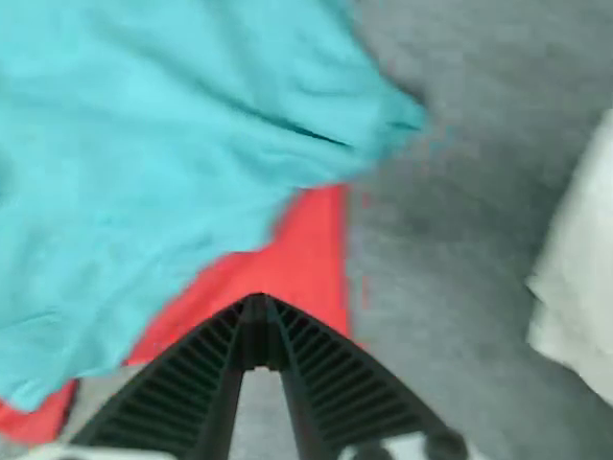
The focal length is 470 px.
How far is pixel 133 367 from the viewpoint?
0.763 ft

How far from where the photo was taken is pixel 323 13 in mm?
207

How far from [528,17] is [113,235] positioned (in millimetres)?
214

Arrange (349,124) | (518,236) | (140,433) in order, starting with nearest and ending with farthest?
(140,433) → (349,124) → (518,236)

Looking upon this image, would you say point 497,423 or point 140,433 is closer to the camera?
point 140,433

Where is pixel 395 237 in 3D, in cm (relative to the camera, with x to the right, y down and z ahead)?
(4.1, 0.4, 22.1)

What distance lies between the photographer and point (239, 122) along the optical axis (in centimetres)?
20.5

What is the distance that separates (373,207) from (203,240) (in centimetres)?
8.1

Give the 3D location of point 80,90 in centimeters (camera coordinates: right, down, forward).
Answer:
(-10.2, -6.3, 21.0)

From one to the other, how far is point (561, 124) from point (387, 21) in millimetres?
91

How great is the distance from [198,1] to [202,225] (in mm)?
97

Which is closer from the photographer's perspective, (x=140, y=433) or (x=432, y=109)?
(x=140, y=433)

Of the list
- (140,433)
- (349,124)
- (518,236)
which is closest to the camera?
(140,433)

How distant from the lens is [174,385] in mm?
93

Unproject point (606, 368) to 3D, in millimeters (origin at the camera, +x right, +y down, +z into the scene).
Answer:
(132, 61, 212)

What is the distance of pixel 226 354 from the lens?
0.11 meters

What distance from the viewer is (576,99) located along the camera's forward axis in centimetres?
21.4

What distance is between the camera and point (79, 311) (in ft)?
0.69

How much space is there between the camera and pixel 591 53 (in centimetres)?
21.4

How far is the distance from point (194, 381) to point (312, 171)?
131 mm

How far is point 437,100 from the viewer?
219 millimetres

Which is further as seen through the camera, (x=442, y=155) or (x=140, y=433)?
(x=442, y=155)

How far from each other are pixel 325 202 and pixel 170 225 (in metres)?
0.07
